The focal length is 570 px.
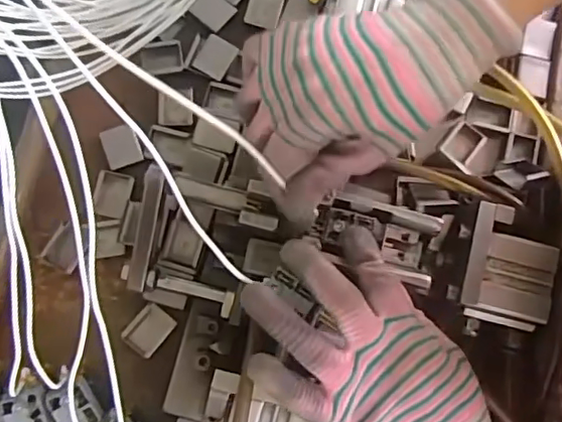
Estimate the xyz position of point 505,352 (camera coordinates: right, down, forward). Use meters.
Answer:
(0.154, 0.097, 0.390)

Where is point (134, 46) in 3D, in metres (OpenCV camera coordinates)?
(-0.107, -0.120, 0.422)

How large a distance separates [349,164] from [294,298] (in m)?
0.088

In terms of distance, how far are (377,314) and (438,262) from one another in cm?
9.7

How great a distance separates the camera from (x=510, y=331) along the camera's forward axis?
1.283 feet

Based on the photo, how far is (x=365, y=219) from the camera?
0.361m

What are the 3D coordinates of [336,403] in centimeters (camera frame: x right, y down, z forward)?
(3.0, 10.2, 30.4)

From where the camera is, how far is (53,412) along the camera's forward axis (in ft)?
1.167

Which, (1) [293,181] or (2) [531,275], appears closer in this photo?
(1) [293,181]

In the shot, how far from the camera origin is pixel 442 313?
0.403 metres

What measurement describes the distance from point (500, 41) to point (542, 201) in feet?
0.602

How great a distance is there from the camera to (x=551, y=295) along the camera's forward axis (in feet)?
1.248

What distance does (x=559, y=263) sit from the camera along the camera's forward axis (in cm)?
38.8

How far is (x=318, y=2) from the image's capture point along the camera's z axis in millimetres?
452

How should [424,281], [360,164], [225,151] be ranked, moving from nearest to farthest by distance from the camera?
1. [360,164]
2. [424,281]
3. [225,151]

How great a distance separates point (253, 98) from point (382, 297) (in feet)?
0.437

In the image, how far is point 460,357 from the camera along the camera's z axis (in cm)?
32.8

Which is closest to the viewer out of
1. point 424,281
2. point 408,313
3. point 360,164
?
point 360,164

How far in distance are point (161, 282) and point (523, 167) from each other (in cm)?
28.3

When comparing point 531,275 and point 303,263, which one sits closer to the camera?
point 303,263

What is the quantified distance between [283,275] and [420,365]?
0.089 meters

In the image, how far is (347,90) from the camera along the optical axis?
266 millimetres

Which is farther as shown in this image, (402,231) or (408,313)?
(402,231)
